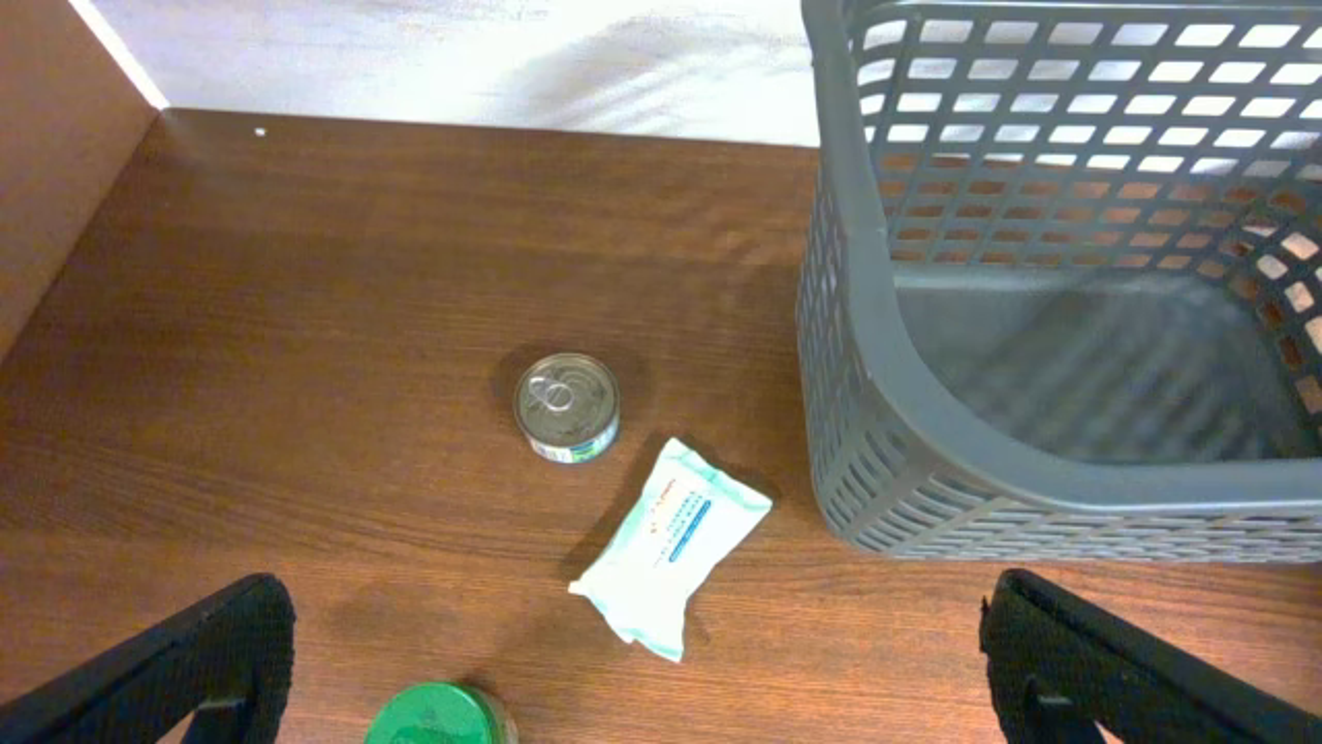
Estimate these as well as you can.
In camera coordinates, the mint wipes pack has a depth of 449 mm.
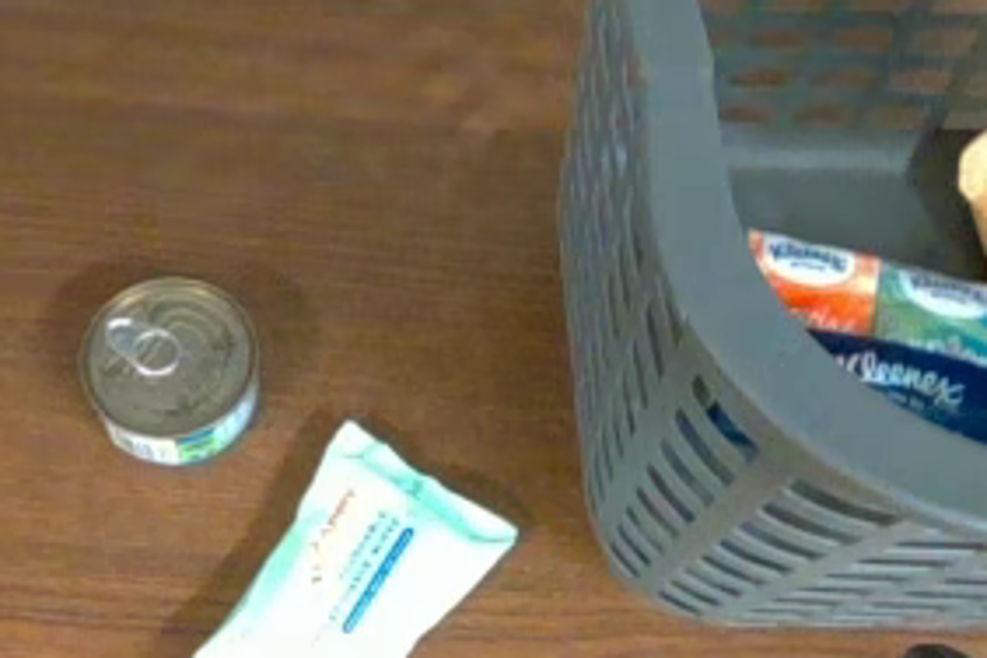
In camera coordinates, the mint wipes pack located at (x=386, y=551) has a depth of 449 mm.
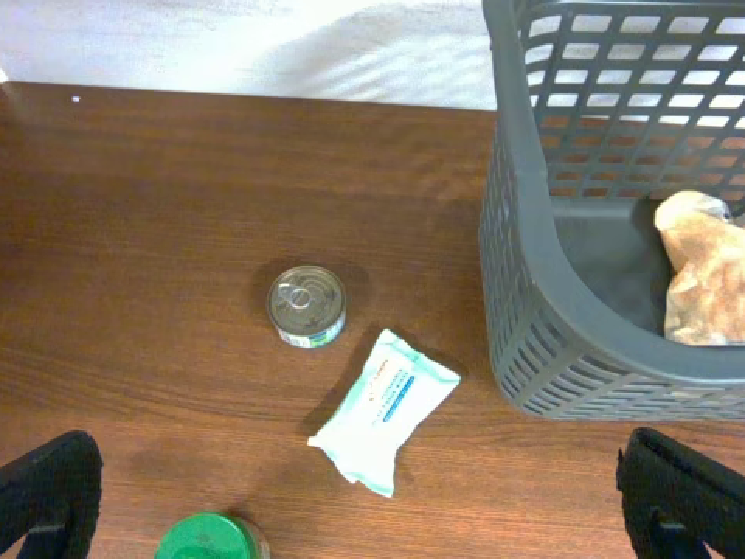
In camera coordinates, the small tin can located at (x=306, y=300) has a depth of 484 mm.
